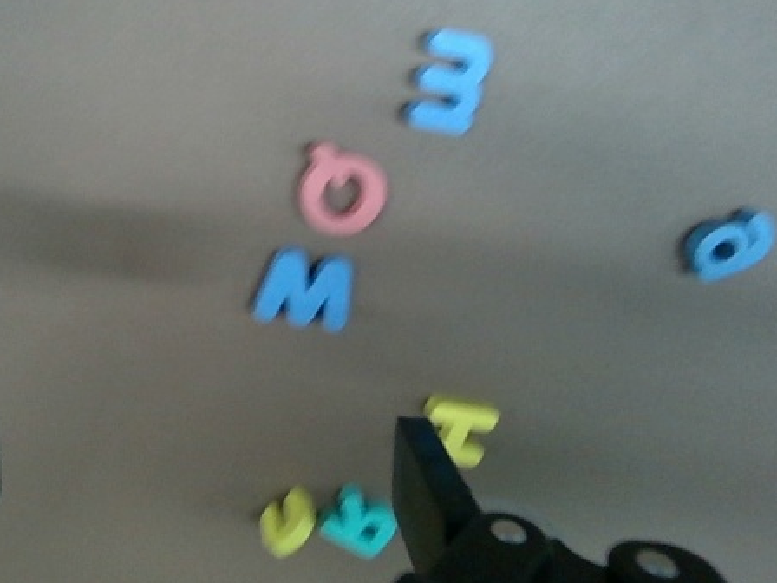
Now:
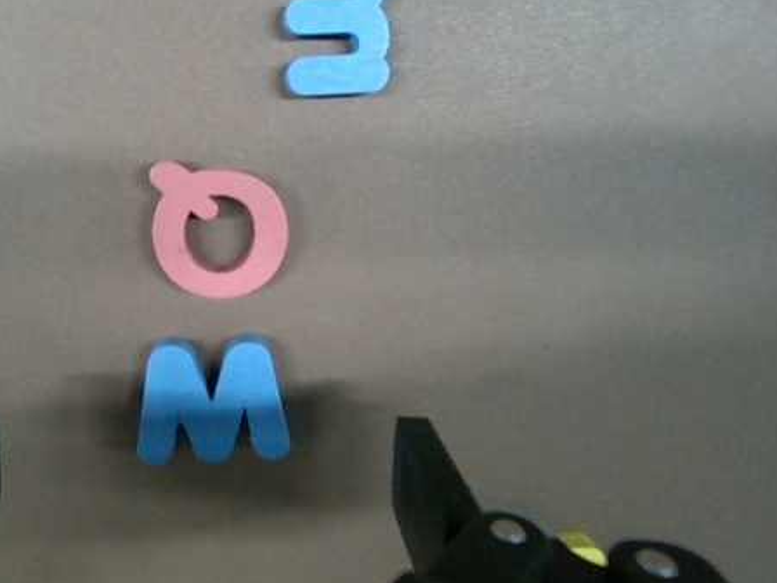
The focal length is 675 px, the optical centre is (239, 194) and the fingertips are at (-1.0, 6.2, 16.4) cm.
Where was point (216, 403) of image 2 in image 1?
[310, 291]
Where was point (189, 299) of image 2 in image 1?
[312, 229]
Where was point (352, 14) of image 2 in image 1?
[461, 85]
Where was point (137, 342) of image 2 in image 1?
[272, 247]
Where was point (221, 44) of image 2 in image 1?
[375, 82]
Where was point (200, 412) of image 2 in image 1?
[298, 295]
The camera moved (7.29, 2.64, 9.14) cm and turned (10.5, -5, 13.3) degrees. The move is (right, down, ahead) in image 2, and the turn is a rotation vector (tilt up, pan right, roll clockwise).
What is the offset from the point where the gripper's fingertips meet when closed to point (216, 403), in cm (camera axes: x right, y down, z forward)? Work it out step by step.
Same point in image 1: (310, 291)
Lens distortion: small
Without the rotation = (310, 291) rotated by (-10.5, 5, -13.3) degrees = (411, 396)
Shift in x = 411 − 216 = 195 px
Pixels from centre = 411 − 239 = 172 px
Depth = (focal length × move right − pixels from centre × move ahead) ÷ shift = (675 × 7.29 − 172 × 9.14) ÷ 195 = (4920.75 − 1572.08) ÷ 195 = 3348.67 ÷ 195 = 17.2 cm
Right of the camera = (x − centre x) × depth ÷ focal length = (216 − 239) × 17.2 ÷ 675 = -0.6 cm
Down from the camera = (y − centre y) × depth ÷ focal length = (403 − 194) × 17.2 ÷ 675 = 5.3 cm
From the fingertips = (right, down, depth) − fingertips = (-0.6, 5.3, 17.2) − (-1.0, 6.2, 16.4) = (0.4, -0.9, 0.8) cm
Between the fingers? maybe
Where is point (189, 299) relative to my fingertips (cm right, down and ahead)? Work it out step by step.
Same point in image 1: (312, 229)
Lens distortion: small
Without the rotation = (312, 229) rotated by (-10.5, 5, -13.3) degrees = (396, 330)
Shift in x = 396 − 189 = 207 px
Pixels from centre = 396 − 239 = 157 px
Depth = (focal length × move right − pixels from centre × move ahead) ÷ shift = (675 × 7.29 − 157 × 9.14) ÷ 207 = (4920.75 − 1434.98) ÷ 207 = 3485.77 ÷ 207 = 16.8 cm
Right of the camera = (x − centre x) × depth ÷ focal length = (189 − 239) × 16.8 ÷ 675 = -1.2 cm
Down from the camera = (y − centre y) × depth ÷ focal length = (299 − 194) × 16.8 ÷ 675 = 2.6 cm
From the fingertips = (right, down, depth) − fingertips = (-1.2, 2.6, 16.8) − (-1.0, 6.2, 16.4) = (-0.2, -3.6, 0.4) cm
Between the fingers? no
